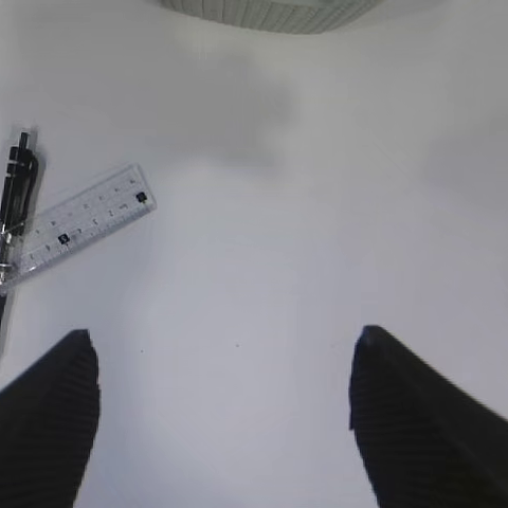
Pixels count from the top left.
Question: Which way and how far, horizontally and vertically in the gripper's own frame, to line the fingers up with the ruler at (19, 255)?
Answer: 113 millimetres to the left / 61 millimetres down

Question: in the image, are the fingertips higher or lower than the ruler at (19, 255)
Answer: lower

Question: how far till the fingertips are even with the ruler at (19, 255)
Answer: 169 millimetres

